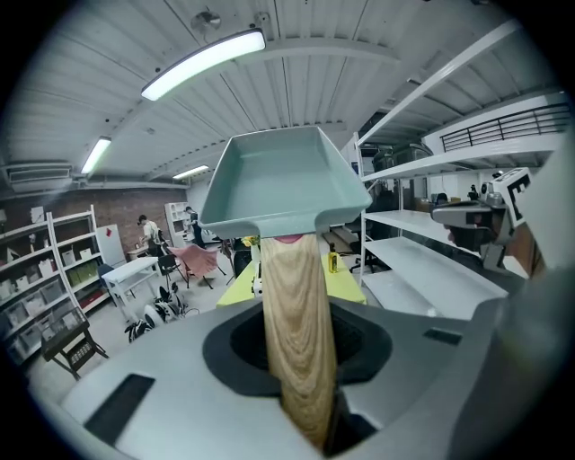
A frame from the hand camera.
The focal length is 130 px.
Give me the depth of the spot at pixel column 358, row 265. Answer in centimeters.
Roughly 212.5 cm
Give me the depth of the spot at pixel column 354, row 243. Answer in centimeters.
Roughly 216.7 cm
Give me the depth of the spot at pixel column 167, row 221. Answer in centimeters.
Roughly 364.8 cm
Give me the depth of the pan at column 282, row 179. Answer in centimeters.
Roughly 15.0 cm
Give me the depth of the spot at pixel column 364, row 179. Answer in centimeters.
Roughly 135.0 cm
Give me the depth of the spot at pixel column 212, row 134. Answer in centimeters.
Roughly 219.6 cm
